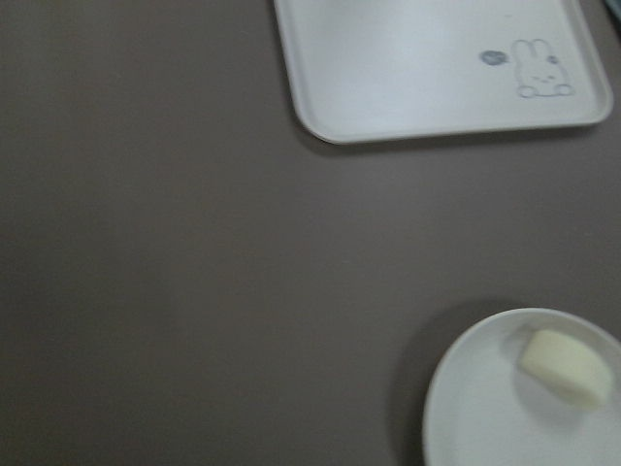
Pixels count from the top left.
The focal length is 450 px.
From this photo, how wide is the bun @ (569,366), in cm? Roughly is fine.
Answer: 4
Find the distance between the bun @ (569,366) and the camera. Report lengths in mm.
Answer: 341
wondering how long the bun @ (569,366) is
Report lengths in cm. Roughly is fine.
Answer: 7
